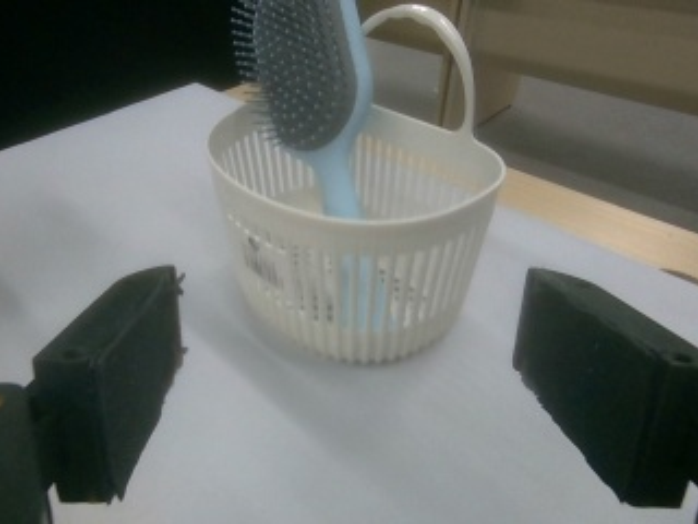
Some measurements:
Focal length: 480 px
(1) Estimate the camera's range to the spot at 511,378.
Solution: 266mm
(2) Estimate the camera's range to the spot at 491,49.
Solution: 1662mm
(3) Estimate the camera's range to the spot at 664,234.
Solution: 408mm
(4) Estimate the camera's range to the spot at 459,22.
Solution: 1663mm
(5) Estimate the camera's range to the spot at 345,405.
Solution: 249mm
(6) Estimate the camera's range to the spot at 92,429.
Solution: 62mm
